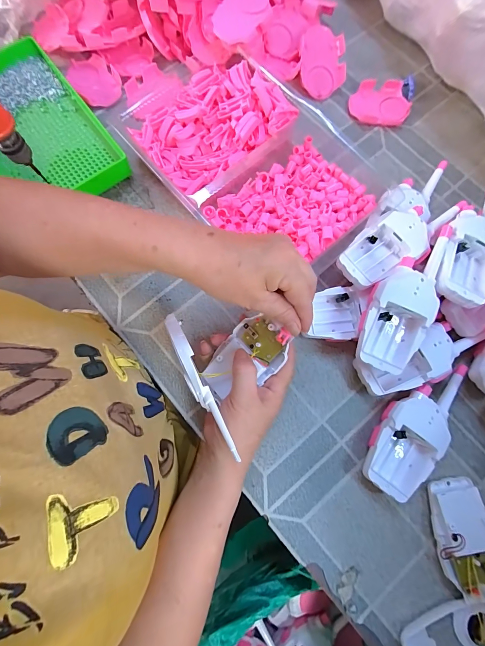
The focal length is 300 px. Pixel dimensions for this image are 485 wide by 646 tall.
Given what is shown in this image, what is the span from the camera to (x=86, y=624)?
6.36 inches

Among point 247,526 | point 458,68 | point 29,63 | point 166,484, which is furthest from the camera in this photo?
point 247,526

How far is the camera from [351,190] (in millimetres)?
379

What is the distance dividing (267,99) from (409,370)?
374 mm

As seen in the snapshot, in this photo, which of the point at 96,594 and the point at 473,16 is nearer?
the point at 96,594

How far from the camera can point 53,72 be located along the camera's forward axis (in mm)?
423

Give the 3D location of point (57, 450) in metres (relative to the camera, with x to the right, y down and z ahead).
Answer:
(-0.113, 0.078, 0.182)

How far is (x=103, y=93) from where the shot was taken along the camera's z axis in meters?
0.44

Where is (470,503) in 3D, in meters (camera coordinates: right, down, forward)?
(0.241, 0.191, 0.315)

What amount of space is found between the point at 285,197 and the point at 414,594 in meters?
0.47

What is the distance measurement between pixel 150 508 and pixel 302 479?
182mm

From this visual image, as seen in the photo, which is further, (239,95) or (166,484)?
(239,95)

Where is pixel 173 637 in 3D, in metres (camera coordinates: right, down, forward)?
(-0.061, 0.276, 0.261)

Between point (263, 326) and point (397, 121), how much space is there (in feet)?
1.23

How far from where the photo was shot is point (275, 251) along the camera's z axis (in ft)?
0.78

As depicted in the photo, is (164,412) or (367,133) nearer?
(164,412)

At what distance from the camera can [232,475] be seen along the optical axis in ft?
0.93

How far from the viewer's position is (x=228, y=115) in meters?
0.38

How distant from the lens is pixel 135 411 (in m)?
0.28

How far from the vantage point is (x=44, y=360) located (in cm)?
20.2

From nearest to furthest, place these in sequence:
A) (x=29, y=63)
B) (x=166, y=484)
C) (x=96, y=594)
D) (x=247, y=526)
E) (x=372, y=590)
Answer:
(x=96, y=594) < (x=166, y=484) < (x=372, y=590) < (x=29, y=63) < (x=247, y=526)

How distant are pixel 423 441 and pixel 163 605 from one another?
0.30 metres

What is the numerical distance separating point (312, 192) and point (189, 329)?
23.0 cm
